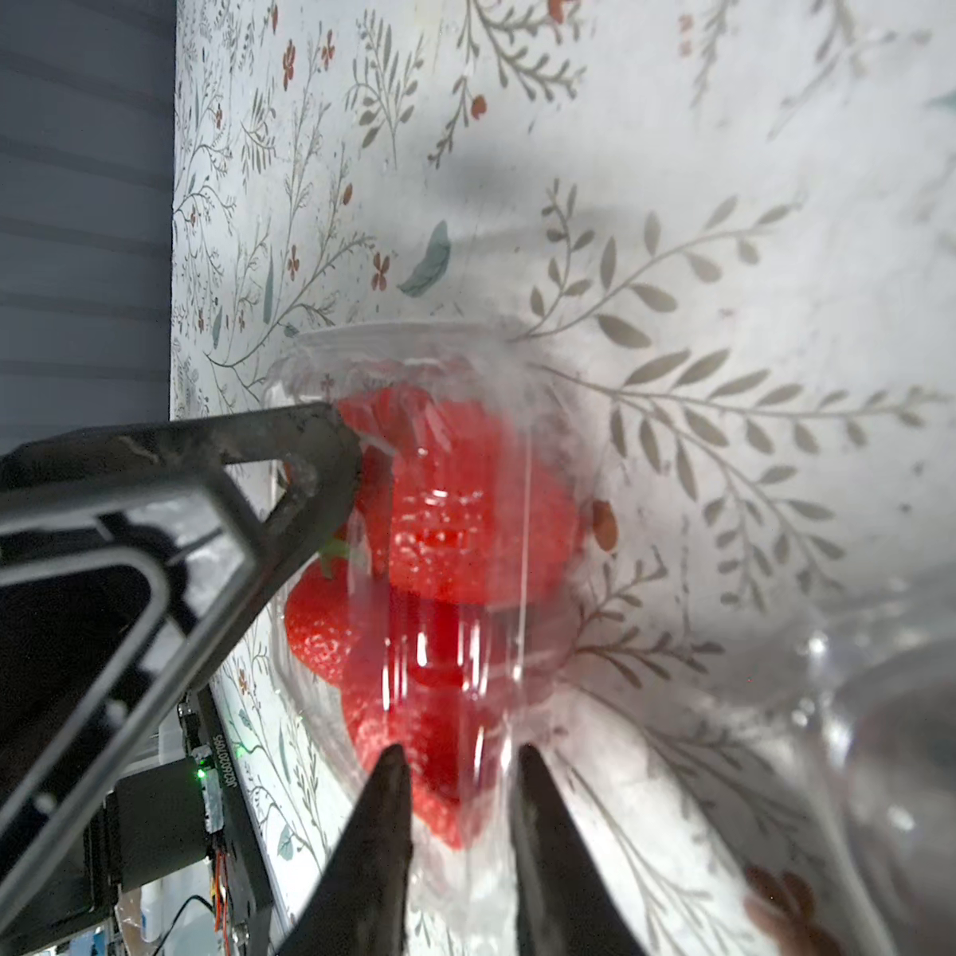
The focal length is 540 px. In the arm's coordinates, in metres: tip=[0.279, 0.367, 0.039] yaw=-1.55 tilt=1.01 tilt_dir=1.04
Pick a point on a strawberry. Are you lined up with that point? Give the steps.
Strawberry: at (467, 472)
Going straight down, the gripper lands at: (478, 771)
Error right in the image ≈ 0.000 m
Error up in the image ≈ 0.050 m
Image right, in the arm's axes = (cos(yaw), sin(yaw)) = (cos(-1.55), sin(-1.55)) = (0.021, -1.000)
Image up, in the arm's axes = (-sin(yaw), cos(yaw)) = (1.000, 0.021)
Move = error right · image right + error up · image up = 0.000 · (0.021, -1.000) + 0.050 · (1.000, 0.021) = (0.050, 0.001) m
Goal = tip + move = (0.279, 0.367) + (0.050, 0.001) = (0.329, 0.368) m
Length of the move = √(0.050² + 0.001²) = 0.050 m
Lined up (within 0.02 m)? 0.050 ≥ 0.02, so no
